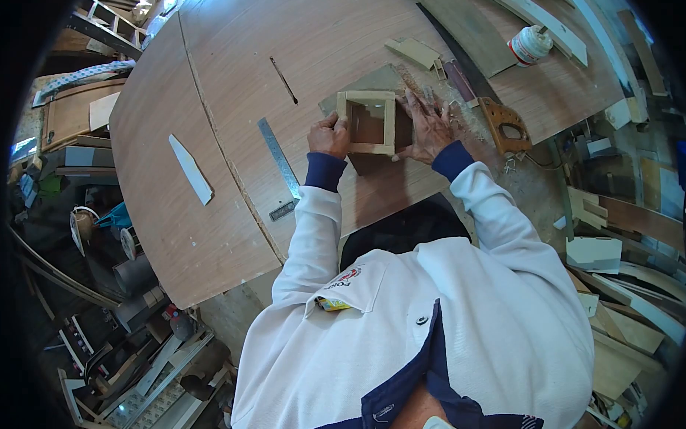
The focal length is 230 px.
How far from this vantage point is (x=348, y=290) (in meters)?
0.261

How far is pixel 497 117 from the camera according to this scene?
1.254 feet

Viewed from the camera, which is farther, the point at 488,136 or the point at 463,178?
the point at 488,136

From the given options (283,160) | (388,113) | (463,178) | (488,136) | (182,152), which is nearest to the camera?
(463,178)

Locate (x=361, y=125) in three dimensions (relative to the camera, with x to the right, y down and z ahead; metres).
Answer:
(0.036, -0.185, 0.446)

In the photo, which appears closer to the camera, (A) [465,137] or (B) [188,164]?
(A) [465,137]

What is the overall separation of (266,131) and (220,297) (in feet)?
6.288

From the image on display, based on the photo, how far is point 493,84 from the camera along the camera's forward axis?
15.26 inches

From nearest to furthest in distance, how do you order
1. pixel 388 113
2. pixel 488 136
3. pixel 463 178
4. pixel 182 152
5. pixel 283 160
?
pixel 463 178, pixel 388 113, pixel 488 136, pixel 283 160, pixel 182 152

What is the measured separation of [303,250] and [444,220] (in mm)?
317

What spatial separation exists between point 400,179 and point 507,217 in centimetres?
25.9

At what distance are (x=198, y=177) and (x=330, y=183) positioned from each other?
0.500m

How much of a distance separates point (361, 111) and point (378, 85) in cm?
7.0

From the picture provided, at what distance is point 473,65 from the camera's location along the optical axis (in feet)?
1.240

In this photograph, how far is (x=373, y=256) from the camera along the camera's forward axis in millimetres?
345

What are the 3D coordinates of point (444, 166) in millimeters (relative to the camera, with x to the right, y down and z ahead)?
(173, -84, 359)

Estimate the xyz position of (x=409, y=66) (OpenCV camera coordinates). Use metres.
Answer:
(0.148, -0.341, 0.425)

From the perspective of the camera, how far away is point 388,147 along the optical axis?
0.397 meters

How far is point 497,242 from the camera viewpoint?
306 millimetres

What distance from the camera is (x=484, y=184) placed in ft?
1.041

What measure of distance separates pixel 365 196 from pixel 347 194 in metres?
0.042

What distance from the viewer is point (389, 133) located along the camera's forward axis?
0.387 metres

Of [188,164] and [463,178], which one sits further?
[188,164]
